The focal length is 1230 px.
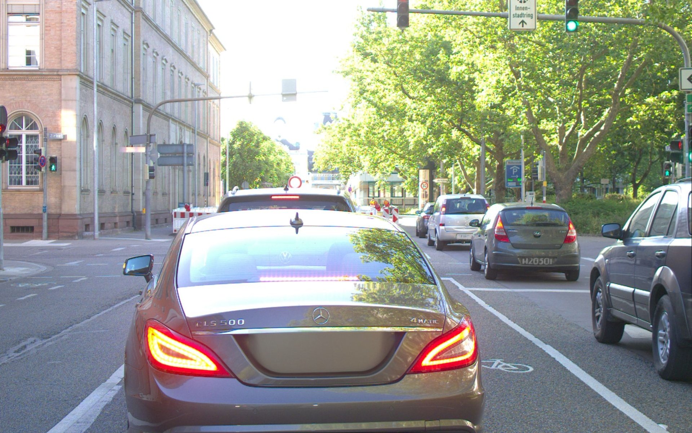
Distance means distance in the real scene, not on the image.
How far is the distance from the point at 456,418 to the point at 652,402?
4097 millimetres

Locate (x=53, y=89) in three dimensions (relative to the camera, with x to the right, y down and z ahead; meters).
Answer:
(-10.43, -4.37, 44.36)

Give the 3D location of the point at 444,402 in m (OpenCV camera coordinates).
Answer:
(0.47, 0.88, 5.74)

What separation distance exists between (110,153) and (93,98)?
15.5ft

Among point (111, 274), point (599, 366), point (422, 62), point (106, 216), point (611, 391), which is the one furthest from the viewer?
point (422, 62)

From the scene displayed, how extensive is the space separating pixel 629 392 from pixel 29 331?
7.56 m

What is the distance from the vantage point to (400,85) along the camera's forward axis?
2991 inches

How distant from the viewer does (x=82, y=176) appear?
145 ft

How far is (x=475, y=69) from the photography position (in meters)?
56.6

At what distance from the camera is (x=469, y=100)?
6582 cm

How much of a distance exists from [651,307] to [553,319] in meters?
4.62

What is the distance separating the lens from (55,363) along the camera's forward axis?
11.6 meters

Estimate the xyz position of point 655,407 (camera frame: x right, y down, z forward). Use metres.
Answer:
(2.32, 1.44, 9.21)

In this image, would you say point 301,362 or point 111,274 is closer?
point 301,362

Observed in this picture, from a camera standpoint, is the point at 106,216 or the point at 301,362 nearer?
the point at 301,362

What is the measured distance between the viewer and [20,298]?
63.4 feet

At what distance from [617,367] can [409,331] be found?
6.10 meters

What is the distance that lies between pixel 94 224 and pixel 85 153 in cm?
261

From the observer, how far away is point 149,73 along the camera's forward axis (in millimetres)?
56674

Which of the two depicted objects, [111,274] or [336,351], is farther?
[111,274]

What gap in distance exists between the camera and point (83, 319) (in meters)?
16.0

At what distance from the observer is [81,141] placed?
44.3 m

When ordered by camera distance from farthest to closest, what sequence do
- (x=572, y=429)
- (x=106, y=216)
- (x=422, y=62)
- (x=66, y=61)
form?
(x=422, y=62) → (x=106, y=216) → (x=66, y=61) → (x=572, y=429)
